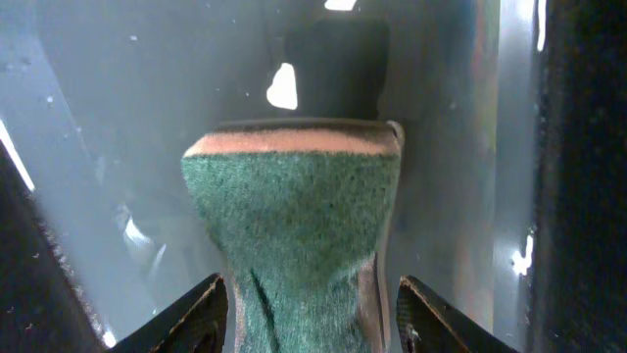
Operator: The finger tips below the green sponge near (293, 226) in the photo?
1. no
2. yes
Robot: 2
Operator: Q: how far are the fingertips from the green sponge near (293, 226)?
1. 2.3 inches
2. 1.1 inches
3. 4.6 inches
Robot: 2
